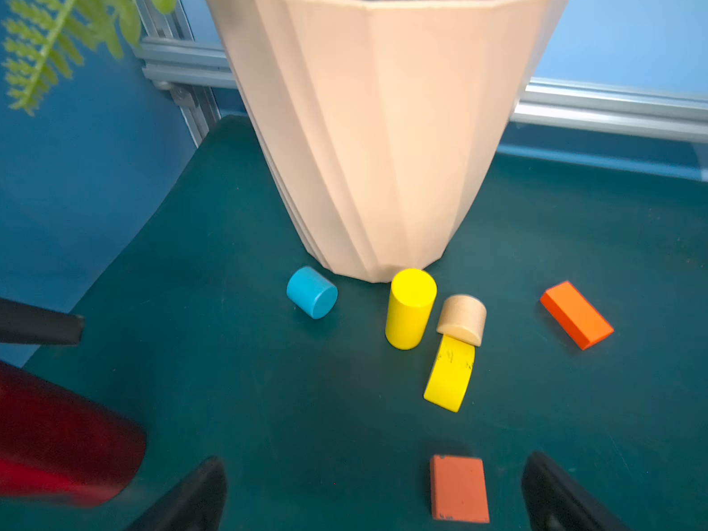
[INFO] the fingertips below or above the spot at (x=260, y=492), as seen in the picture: above
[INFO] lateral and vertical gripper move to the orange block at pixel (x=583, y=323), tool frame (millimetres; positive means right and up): (161, -39)
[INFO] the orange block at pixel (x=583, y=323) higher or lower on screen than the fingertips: higher
